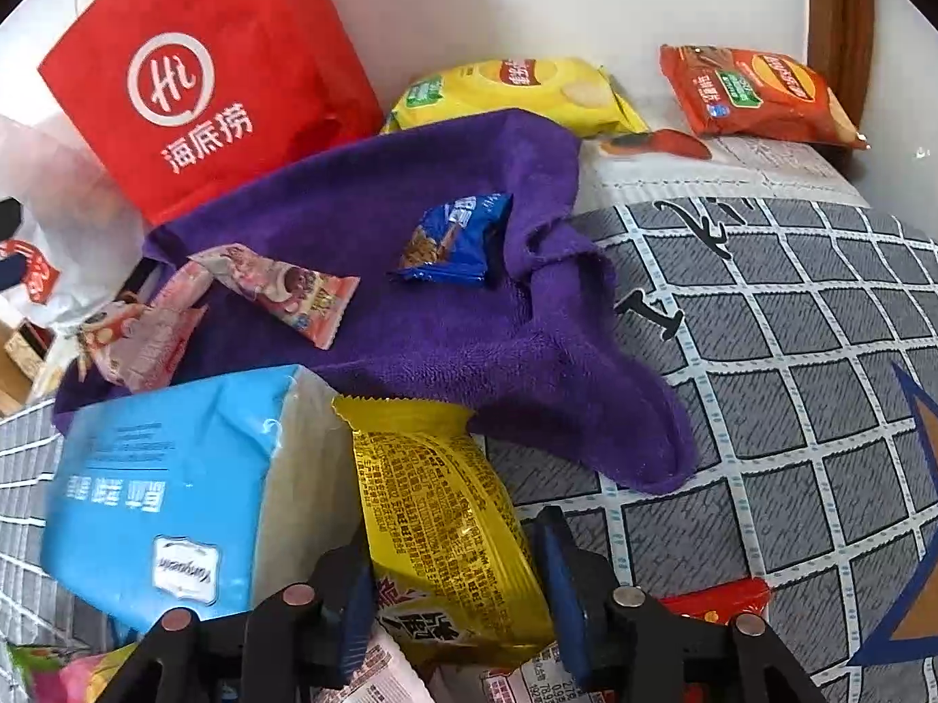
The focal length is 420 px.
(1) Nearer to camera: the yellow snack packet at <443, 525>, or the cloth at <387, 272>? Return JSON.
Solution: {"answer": "yellow snack packet"}
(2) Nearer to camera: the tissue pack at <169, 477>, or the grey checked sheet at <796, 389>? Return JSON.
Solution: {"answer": "tissue pack"}
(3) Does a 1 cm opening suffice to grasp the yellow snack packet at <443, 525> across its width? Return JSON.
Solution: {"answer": false}
